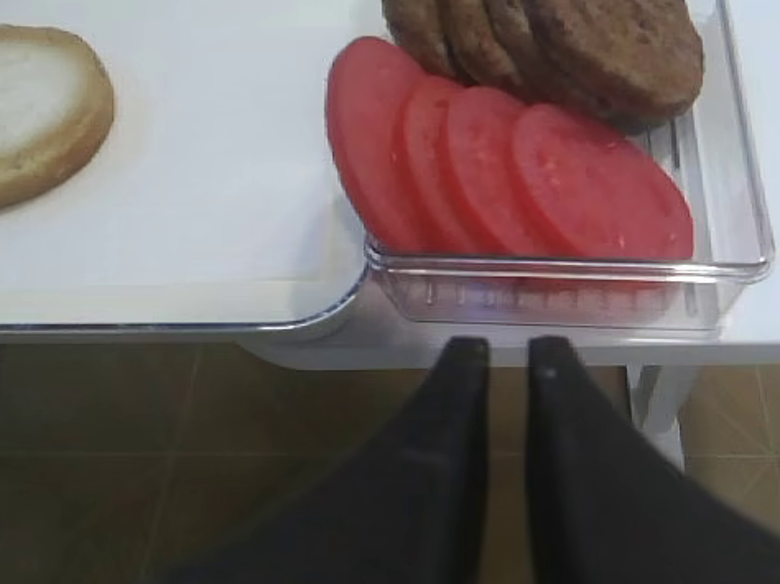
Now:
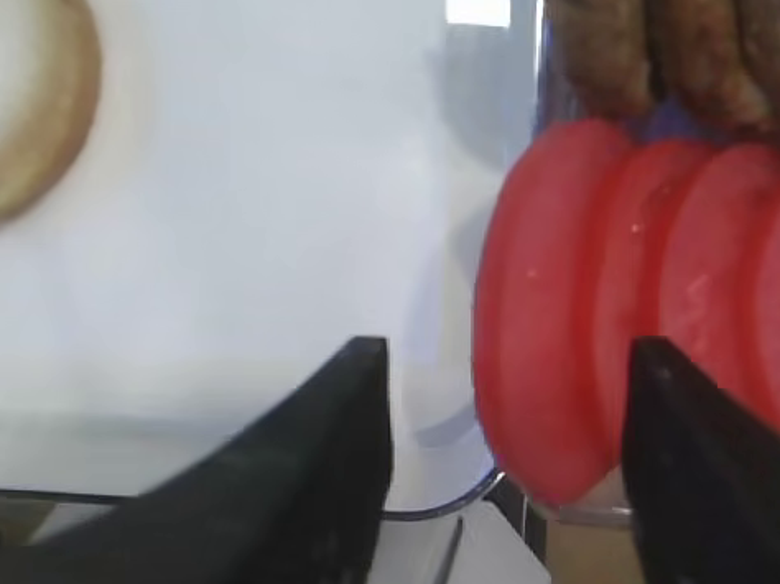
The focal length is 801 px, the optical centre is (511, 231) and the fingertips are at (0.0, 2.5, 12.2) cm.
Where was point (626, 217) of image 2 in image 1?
[426, 102]
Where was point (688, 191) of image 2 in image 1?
[465, 95]
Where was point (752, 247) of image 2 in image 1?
[510, 122]
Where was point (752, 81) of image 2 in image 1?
[501, 46]
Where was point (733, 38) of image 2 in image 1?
[486, 24]
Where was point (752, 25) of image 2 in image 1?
[495, 16]
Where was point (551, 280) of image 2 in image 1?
[372, 117]
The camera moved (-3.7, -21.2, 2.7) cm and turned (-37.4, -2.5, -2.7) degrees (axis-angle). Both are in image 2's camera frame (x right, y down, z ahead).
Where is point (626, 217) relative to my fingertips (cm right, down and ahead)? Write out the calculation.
Same point in image 1: (426, 102)
Lens distortion: small
Corrected for the turn = (426, 102) rotated by (37.4, 2.5, 2.7) degrees = (459, -618)
Shift in y = -618 - 217 = -835 px
Pixels from centre = -618 - 231 = -849 px
Depth = (focal length * move down - pixels from centre * move ahead) / shift = (801 * (-21.2) - (-849) * 2.7) / (-835) = (-16981.2 - (-2292.3)) / (-835) = -14688.9 / (-835) = 17.6 cm
Right of the camera = (x - centre x) * depth / focal length = (626 - 511) * 17.6 / 801 = 2.5 cm
Down from the camera = (y - centre y) * depth / focal length = (217 - 231) * 17.6 / 801 = -0.3 cm
Offset = (right, down, depth) - fingertips = (2.5, -0.3, 17.6) - (0.0, 2.5, 12.2) = (2.5, -2.8, 5.4) cm
Between the fingers? no
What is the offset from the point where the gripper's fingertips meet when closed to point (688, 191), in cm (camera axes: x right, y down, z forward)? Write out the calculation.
Same point in image 1: (465, 95)
Lens distortion: small
Corrected for the turn = (465, 95) rotated by (37.4, 2.5, 2.7) degrees = (515, -630)
Shift in y = -630 - 191 = -821 px
Pixels from centre = -630 - 231 = -861 px
Depth = (focal length * move down - pixels from centre * move ahead) / shift = (801 * (-21.2) - (-861) * 2.7) / (-821) = (-16981.2 - (-2324.7)) / (-821) = -14656.5 / (-821) = 17.9 cm
Right of the camera = (x - centre x) * depth / focal length = (688 - 511) * 17.9 / 801 = 4.0 cm
Down from the camera = (y - centre y) * depth / focal length = (191 - 231) * 17.9 / 801 = -0.9 cm
Offset = (right, down, depth) - fingertips = (4.0, -0.9, 17.9) - (0.0, 2.5, 12.2) = (4.0, -3.4, 5.7) cm
Between the fingers? no
